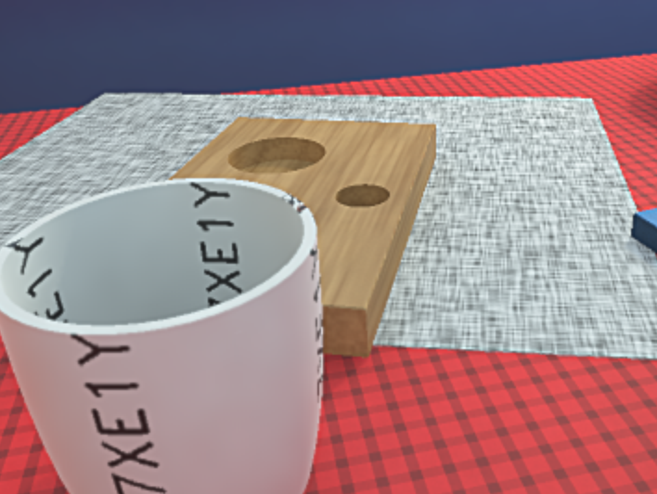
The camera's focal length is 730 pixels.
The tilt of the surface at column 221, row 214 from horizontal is 90°.
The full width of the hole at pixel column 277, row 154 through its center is 4.7 cm.
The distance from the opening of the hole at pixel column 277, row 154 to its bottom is 1.2 cm.
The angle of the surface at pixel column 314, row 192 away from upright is 90°.
